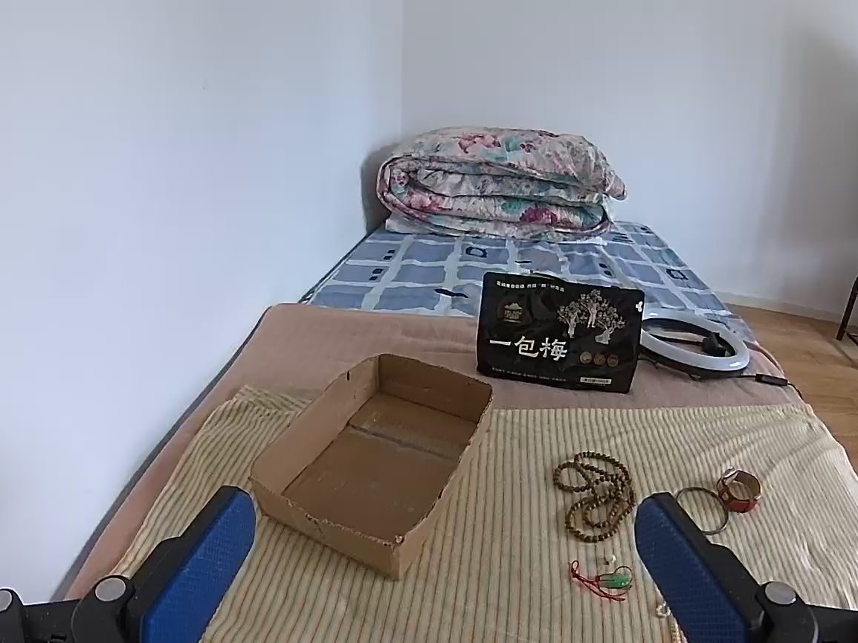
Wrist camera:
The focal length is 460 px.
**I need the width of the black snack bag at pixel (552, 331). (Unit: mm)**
150 mm

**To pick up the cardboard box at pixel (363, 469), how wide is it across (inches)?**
7.1 in

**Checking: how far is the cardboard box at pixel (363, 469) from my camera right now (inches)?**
19.3 in

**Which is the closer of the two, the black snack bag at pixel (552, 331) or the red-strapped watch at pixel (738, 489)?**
The red-strapped watch

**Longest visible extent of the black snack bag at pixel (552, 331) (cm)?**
23.4 cm

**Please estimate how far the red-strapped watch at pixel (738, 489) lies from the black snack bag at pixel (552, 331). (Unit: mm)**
336 mm

